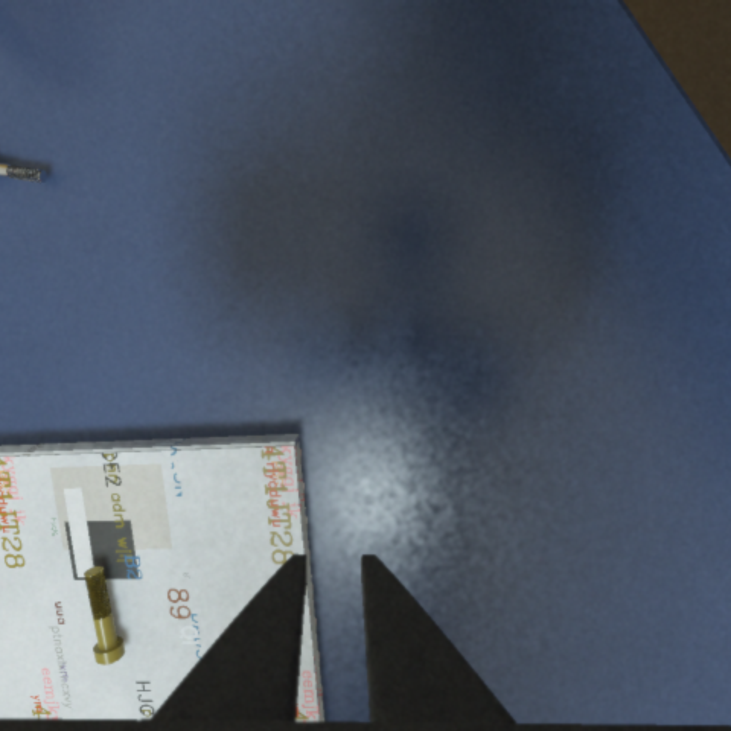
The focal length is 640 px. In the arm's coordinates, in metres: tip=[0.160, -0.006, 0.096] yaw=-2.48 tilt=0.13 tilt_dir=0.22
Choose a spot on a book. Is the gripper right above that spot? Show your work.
Book: pixel (9, 559)
Where the gripper would land: (361, 451)
Gap right in the picture ≈ -0.114 m
Gap up in the picture ≈ -0.038 m
Picture right, in the arm's axes = (cos(yaw), sin(yaw)) = (cos(-2.48), sin(-2.48)) = (-0.789, -0.614)
Picture up, in the arm's axes = (-sin(yaw), cos(yaw)) = (0.614, -0.789)
Move = gap right × picture right + gap up × picture up = -0.114 × (-0.789, -0.614) + (-0.038) × (0.614, -0.789) = (0.067, 0.100) m
Target = tip + move = (0.160, -0.006) + (0.067, 0.100) = (0.227, 0.094) m
Distance to move = √(0.067² + 0.100²) = 0.120 m
Lined up (within 0.02 m)? 0.120 ≥ 0.02, so no
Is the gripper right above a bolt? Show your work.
Bolt: pixel (102, 619)
Where the gripper would land: (361, 451)
Gap right in the picture ≈ -0.080 m
Gap up in the picture ≈ -0.052 m
Picture right, in the arm's axes = (cos(yaw), sin(yaw)) = (cos(-2.48), sin(-2.48)) = (-0.789, -0.614)
Picture up, in the arm's axes = (-sin(yaw), cos(yaw)) = (0.614, -0.789)
Move = gap right × picture right + gap up × picture up = -0.080 × (-0.789, -0.614) + (-0.052) × (0.614, -0.789) = (0.031, 0.090) m
Target = tip + move = (0.160, -0.006) + (0.031, 0.090) = (0.191, 0.084) m
Distance to move = √(0.031² + 0.090²) = 0.095 m
Lined up (within 0.02 m)? 0.095 ≥ 0.02, so no
